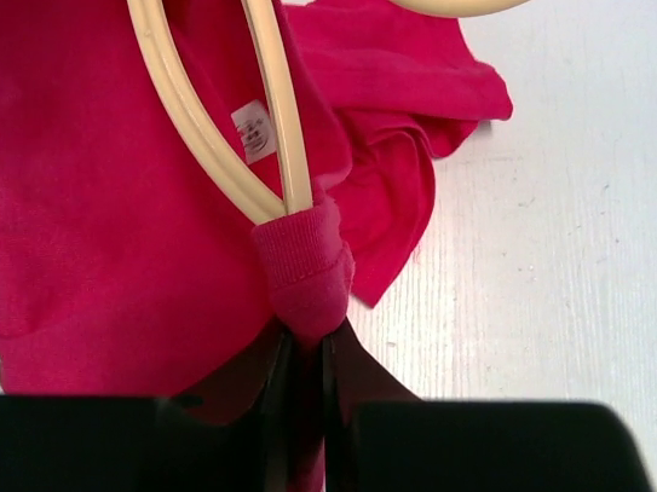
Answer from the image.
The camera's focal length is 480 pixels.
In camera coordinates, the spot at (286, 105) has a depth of 12.1 centimetres.
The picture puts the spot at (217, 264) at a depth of 15.5 centimetres.
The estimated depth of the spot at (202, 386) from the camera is 8.2 centimetres.
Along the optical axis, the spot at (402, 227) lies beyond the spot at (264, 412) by 23.6 centimetres.
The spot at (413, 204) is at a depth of 30.2 centimetres.
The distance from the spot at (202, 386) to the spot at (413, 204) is 23.8 centimetres.
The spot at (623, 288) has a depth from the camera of 30.2 centimetres.
